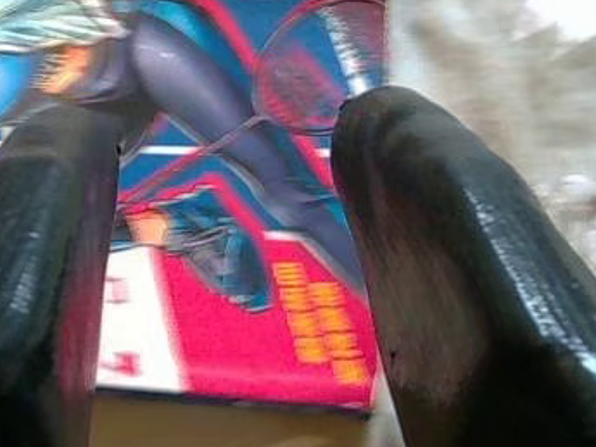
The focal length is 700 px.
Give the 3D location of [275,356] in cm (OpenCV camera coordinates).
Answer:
(-0.6, 3.5, 18.1)

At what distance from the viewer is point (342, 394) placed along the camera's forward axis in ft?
0.585

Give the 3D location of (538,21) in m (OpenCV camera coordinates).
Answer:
(0.079, -0.067, 0.239)

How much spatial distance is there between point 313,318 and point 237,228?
3.3 cm

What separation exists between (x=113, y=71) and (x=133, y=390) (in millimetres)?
97

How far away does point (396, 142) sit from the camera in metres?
0.081

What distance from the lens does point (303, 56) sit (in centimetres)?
20.8

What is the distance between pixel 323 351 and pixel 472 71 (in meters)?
0.108

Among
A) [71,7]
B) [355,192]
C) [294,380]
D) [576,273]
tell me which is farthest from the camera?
[71,7]

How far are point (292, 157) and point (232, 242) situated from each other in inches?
1.20

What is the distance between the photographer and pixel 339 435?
0.187m

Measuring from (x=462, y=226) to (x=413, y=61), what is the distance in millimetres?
175

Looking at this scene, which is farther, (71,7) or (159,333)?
(71,7)

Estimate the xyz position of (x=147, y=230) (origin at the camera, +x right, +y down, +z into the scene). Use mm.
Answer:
(-43, 2, 191)

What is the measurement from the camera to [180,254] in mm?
189

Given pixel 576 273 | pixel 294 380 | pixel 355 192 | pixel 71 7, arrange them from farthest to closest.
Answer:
pixel 71 7
pixel 294 380
pixel 355 192
pixel 576 273

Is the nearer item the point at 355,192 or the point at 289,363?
the point at 355,192

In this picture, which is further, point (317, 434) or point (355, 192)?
point (317, 434)

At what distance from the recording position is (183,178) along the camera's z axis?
19.6cm

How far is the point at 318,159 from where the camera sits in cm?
19.8

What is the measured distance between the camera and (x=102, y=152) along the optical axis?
85 mm

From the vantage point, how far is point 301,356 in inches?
7.15

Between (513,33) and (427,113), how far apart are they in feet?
0.552
